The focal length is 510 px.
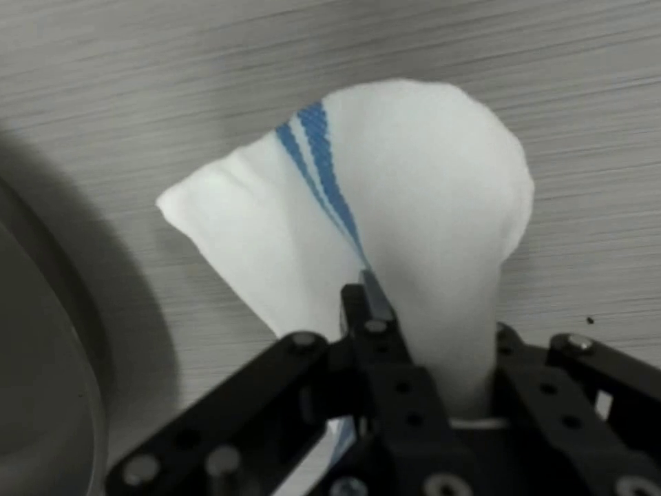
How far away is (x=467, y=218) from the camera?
5.03 inches

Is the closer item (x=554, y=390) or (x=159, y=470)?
(x=159, y=470)

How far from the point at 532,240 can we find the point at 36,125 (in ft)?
0.771

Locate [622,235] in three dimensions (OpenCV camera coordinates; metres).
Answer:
(0.126, -0.006, 0.225)

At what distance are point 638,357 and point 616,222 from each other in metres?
0.073

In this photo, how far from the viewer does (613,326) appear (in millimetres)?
243

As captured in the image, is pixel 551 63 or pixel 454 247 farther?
pixel 551 63

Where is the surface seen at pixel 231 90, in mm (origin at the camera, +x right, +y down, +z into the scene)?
(-43, -68, 217)

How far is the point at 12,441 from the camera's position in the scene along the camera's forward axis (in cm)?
31.7

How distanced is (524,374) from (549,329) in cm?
15.7

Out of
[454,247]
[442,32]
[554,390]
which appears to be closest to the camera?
[554,390]

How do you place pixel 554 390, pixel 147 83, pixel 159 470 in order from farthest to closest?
pixel 147 83, pixel 554 390, pixel 159 470

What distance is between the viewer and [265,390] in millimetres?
101

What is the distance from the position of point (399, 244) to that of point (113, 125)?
16.1cm

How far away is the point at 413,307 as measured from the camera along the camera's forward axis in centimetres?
13.0

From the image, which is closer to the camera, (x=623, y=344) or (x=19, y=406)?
(x=623, y=344)

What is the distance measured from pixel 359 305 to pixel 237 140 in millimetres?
113

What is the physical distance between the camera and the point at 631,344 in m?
0.246

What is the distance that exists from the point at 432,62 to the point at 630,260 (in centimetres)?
12.3

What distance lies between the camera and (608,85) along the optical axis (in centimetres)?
20.1

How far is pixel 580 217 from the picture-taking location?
223mm

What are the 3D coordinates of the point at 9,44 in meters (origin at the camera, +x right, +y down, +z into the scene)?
(-0.142, -0.090, 0.218)

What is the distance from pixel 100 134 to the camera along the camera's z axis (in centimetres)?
23.1
